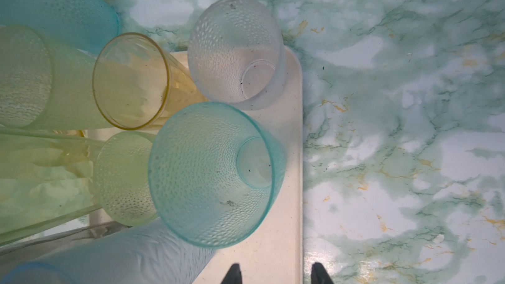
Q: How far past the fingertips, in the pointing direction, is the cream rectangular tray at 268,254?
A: Around 99 millimetres to go.
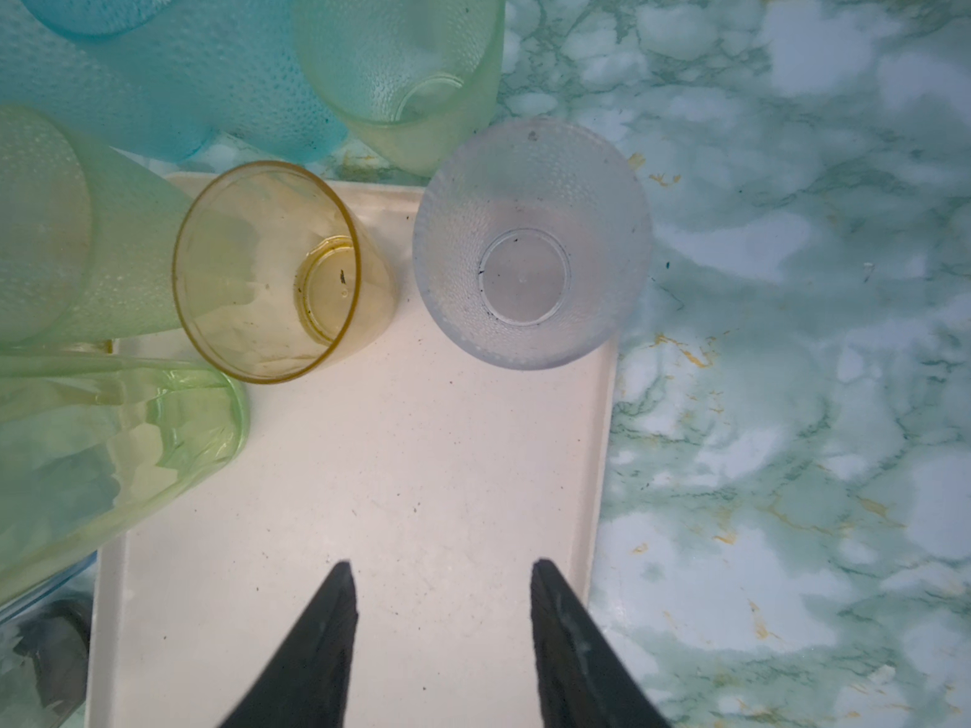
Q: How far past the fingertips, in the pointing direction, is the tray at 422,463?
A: Around 107 millimetres to go.
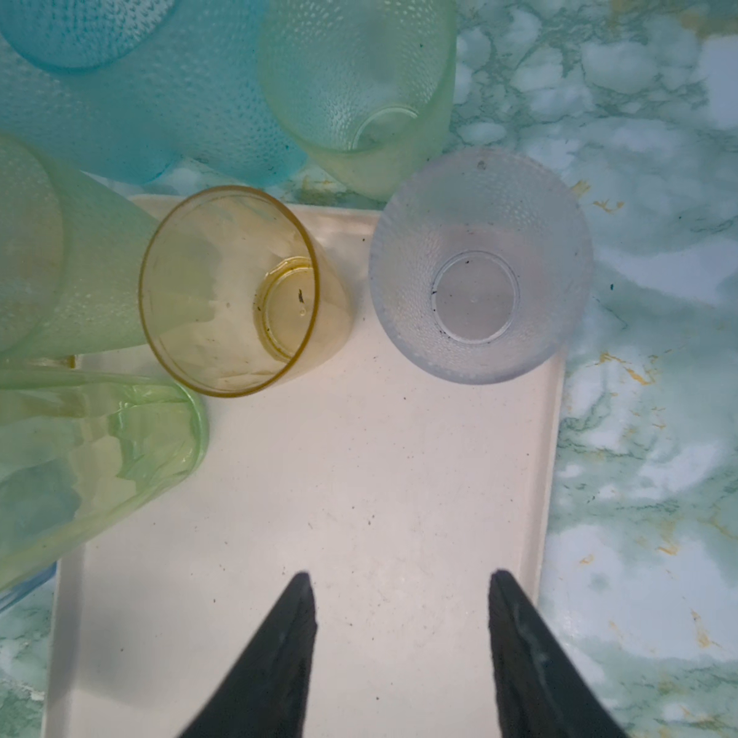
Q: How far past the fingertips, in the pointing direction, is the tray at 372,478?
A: Around 111 millimetres to go.
